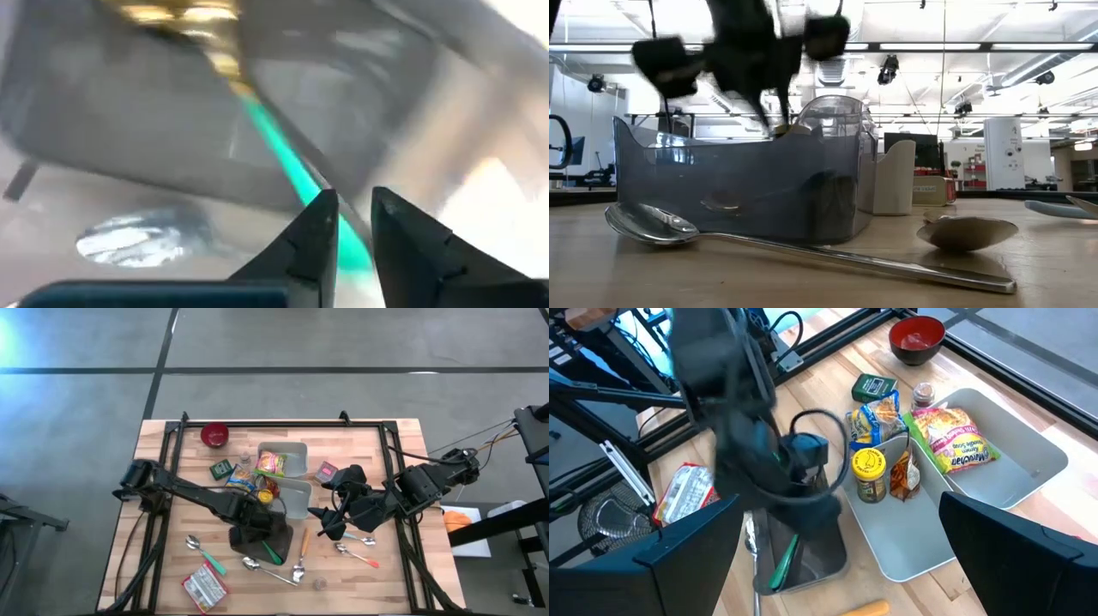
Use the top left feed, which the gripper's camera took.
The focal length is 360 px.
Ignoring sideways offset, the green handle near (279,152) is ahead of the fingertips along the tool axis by 7.3 centimeters.
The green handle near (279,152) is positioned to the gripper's left.
